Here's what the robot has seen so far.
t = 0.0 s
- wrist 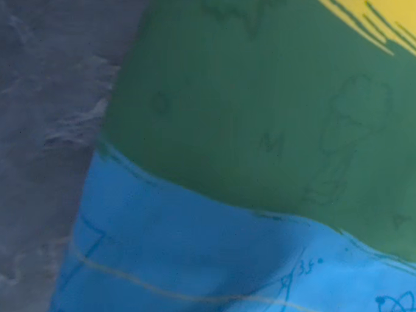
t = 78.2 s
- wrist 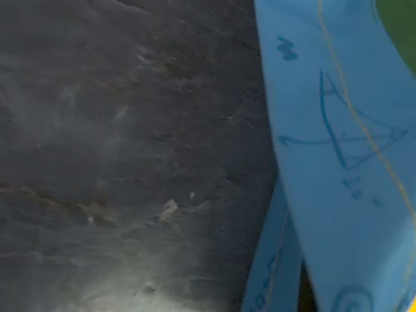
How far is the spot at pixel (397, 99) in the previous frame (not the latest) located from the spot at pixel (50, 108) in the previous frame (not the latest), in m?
0.08 m
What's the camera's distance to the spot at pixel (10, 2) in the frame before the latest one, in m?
0.11 m
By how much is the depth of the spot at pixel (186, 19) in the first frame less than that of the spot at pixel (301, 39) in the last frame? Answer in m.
0.04 m
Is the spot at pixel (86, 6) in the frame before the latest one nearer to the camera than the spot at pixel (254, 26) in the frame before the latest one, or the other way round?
the spot at pixel (254, 26) in the frame before the latest one
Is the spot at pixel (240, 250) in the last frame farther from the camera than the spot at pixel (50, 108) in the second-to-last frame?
yes
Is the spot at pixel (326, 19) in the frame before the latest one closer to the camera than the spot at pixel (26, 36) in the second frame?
yes
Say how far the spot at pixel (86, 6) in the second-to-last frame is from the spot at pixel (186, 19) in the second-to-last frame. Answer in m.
0.03 m
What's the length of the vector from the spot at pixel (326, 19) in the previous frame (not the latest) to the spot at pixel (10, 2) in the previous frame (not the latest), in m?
0.07 m
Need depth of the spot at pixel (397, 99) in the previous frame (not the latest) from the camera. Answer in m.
0.09 m
